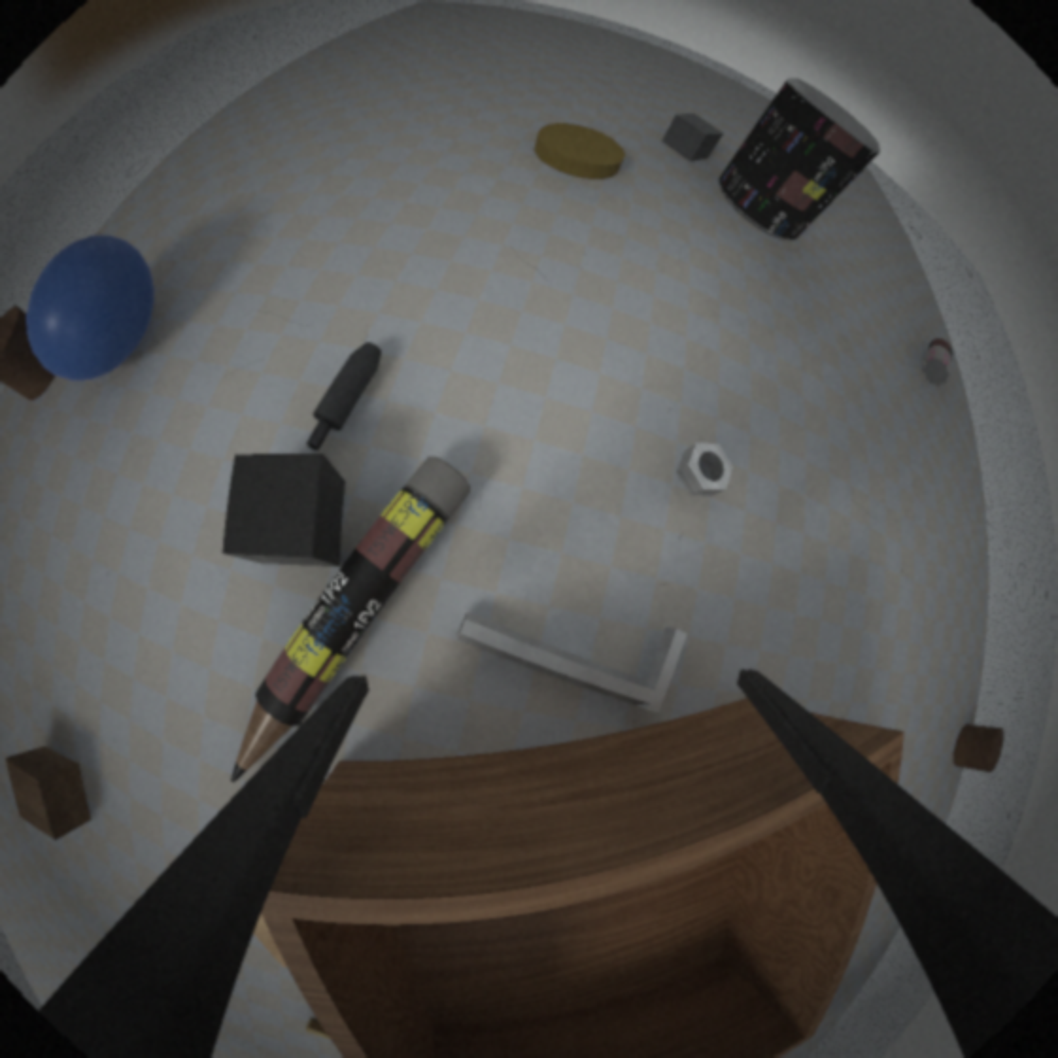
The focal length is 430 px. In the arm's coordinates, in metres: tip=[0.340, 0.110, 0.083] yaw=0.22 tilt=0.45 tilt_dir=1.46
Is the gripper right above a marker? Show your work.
Marker: pixel (350, 605)
Where the gripper would land: (528, 664)
Offset right in the image ≈ -0.056 m
Offset up in the image ≈ 0.018 m
Image right, in the arm's axes = (cos(yaw), sin(yaw)) = (cos(0.22), sin(0.22)) = (0.976, 0.218)
Image up, in the arm's axes = (-sin(yaw), cos(yaw)) = (-0.218, 0.976)
Move = offset right × image right + offset up × image up = -0.056 × (0.976, 0.218) + 0.018 × (-0.218, 0.976) = (-0.059, 0.005) m
Target = tip + move = (0.340, 0.110) + (-0.059, 0.005) = (0.281, 0.115) m
Distance to move = √((-0.059)² + 0.005²) = 0.059 m
Lined up (within 0.02 m)? 0.059 ≥ 0.02, so no
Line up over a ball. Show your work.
Ball: pixel (108, 318)
Where the gripper would land: (528, 664)
Offset right in the image ≈ -0.174 m
Offset up in the image ≈ 0.117 m
Image right, in the arm's axes = (cos(yaw), sin(yaw)) = (cos(0.22), sin(0.22)) = (0.976, 0.218)
Image up, in the arm's axes = (-sin(yaw), cos(yaw)) = (-0.218, 0.976)
Move = offset right × image right + offset up × image up = -0.174 × (0.976, 0.218) + 0.117 × (-0.218, 0.976) = (-0.195, 0.076) m
Target = tip + move = (0.340, 0.110) + (-0.195, 0.076) = (0.145, 0.186) m
Distance to move = √((-0.195)² + 0.076²) = 0.209 m
Already lined up (within 0.02 m)? 0.209 ≥ 0.02, so no
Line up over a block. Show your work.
Block: pixel (284, 509)
Where the gripper would land: (528, 664)
Offset right in the image ≈ -0.075 m
Offset up in the image ≈ 0.044 m
Image right, in the arm's axes = (cos(yaw), sin(yaw)) = (cos(0.22), sin(0.22)) = (0.976, 0.218)
Image up, in the arm's axes = (-sin(yaw), cos(yaw)) = (-0.218, 0.976)
Move = offset right × image right + offset up × image up = -0.075 × (0.976, 0.218) + 0.044 × (-0.218, 0.976) = (-0.083, 0.027) m
Target = tip + move = (0.340, 0.110) + (-0.083, 0.027) = (0.257, 0.137) m
Distance to move = √((-0.083)² + 0.027²) = 0.087 m
Already lined up (within 0.02 m)? 0.087 ≥ 0.02, so no
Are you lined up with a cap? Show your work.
Cap: pixel (579, 152)
Where the gripper would land: (528, 664)
Offset right in the image ≈ 0.028 m
Offset up in the image ≈ 0.271 m
Image right, in the arm's axes = (cos(yaw), sin(yaw)) = (cos(0.22), sin(0.22)) = (0.976, 0.218)
Image up, in the arm's axes = (-sin(yaw), cos(yaw)) = (-0.218, 0.976)
Move = offset right × image right + offset up × image up = 0.028 × (0.976, 0.218) + 0.271 × (-0.218, 0.976) = (-0.032, 0.271) m
Target = tip + move = (0.340, 0.110) + (-0.032, 0.271) = (0.308, 0.381) m
Distance to move = √((-0.032)² + 0.271²) = 0.273 m
Lined up (within 0.02 m)? 0.273 ≥ 0.02, so no
